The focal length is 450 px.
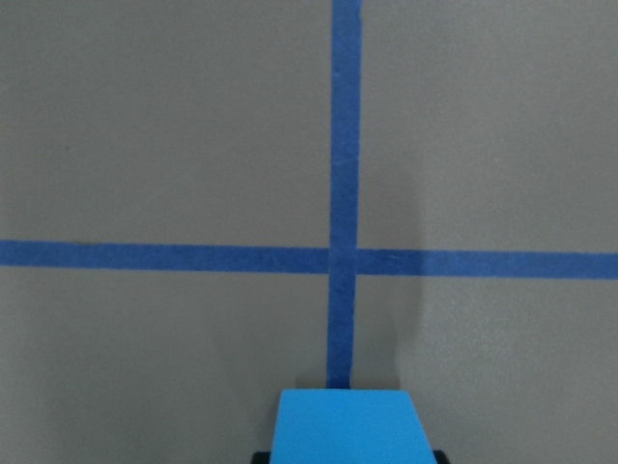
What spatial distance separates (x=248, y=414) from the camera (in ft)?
0.581

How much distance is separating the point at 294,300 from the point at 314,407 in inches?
1.50

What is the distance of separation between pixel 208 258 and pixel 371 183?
66 mm

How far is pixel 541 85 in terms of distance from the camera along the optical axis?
0.150 metres

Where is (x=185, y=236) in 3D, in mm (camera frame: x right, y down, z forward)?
(-45, 2, 163)

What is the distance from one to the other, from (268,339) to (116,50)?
116mm

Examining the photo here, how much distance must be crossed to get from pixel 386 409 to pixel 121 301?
0.105 meters

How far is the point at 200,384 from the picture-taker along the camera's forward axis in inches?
6.89

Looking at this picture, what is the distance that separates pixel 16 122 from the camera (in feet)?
0.512

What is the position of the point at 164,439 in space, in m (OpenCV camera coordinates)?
(-0.059, 0.085, 0.180)

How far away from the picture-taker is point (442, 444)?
0.584 feet

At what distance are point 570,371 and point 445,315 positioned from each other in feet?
0.178

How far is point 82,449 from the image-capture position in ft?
0.597

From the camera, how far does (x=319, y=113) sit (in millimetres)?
153

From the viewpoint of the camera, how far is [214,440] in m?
0.180

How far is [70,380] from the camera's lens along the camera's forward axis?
176mm

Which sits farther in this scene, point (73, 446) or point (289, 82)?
point (73, 446)

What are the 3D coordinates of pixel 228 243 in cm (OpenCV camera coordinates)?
(-3.0, 0.5, 16.3)

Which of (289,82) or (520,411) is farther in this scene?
(520,411)

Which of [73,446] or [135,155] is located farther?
[73,446]

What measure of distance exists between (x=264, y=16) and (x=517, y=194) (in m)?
0.107
